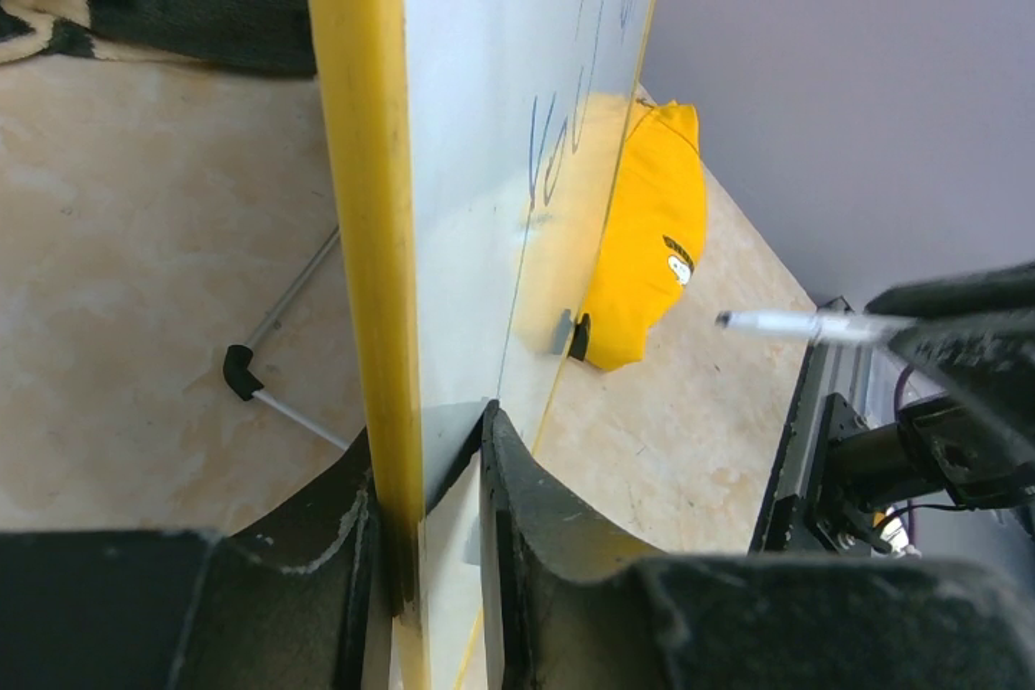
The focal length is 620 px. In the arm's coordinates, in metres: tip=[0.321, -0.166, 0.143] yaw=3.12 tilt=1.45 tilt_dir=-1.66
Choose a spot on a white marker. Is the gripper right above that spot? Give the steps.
White marker: pixel (851, 329)
Going straight down, the gripper lands at: (437, 425)
Error right in the picture: about 0.133 m
Error up in the picture: about 0.050 m
Picture right, in the arm's axes = (cos(yaw), sin(yaw)) = (cos(3.12), sin(3.12)) = (-1.000, 0.022)
Picture up, in the arm's axes = (-sin(yaw), cos(yaw)) = (-0.022, -1.000)
Move = error right * picture right + error up * picture up = 0.133 * (-1.000, 0.022) + 0.050 * (-0.022, -1.000) = (-0.134, -0.047) m
Target = tip + move = (0.321, -0.166) + (-0.134, -0.047) = (0.187, -0.213) m
Distance to move = sqrt((-0.134)^2 + (-0.047)^2) = 0.142 m
Lined up (within 0.02 m)? 0.142 >= 0.02, so no
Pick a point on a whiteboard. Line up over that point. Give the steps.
Whiteboard: pixel (522, 65)
Going straight down, the gripper lands at: (437, 425)
Error right in the picture: about -0.025 m (measured in the arm's xy plane; from this camera angle, the point appears right of the landing spot)
Error up in the picture: about 0.030 m
Picture right, in the arm's axes = (cos(yaw), sin(yaw)) = (cos(3.12), sin(3.12)) = (-1.000, 0.022)
Picture up, in the arm's axes = (-sin(yaw), cos(yaw)) = (-0.022, -1.000)
Move = error right * picture right + error up * picture up = -0.025 * (-1.000, 0.022) + 0.030 * (-0.022, -1.000) = (0.024, -0.031) m
Target = tip + move = (0.321, -0.166) + (0.024, -0.031) = (0.345, -0.197) m
Distance to move = sqrt(0.024^2 + (-0.031)^2) = 0.039 m
Already lined up (within 0.02 m)? 0.039 >= 0.02, so no
